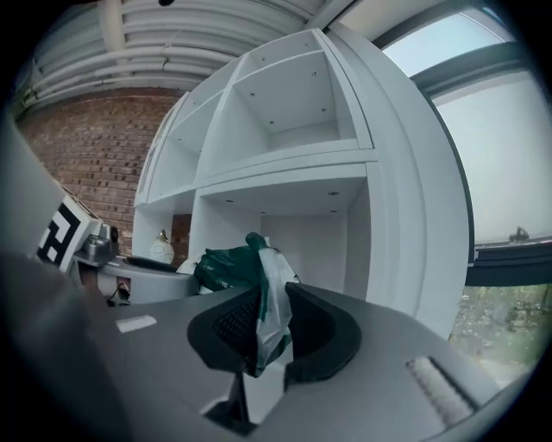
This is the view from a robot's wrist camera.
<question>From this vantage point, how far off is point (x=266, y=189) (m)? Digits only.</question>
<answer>0.171</answer>
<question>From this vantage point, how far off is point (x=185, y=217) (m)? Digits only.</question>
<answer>0.807</answer>
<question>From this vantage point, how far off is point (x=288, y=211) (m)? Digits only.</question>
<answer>0.324</answer>
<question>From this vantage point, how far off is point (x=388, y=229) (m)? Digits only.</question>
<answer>0.097</answer>
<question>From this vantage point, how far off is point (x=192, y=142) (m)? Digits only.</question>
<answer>0.488</answer>
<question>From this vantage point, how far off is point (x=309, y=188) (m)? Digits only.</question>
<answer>0.160</answer>
